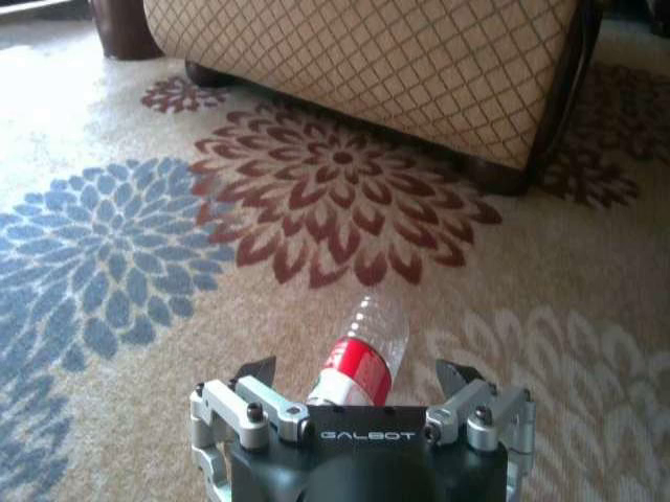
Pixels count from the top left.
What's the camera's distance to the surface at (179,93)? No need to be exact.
83 centimetres.

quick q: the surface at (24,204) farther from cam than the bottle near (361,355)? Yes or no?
Yes.

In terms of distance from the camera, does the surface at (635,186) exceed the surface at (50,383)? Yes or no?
Yes.

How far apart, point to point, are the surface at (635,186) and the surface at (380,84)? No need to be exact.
50 centimetres.

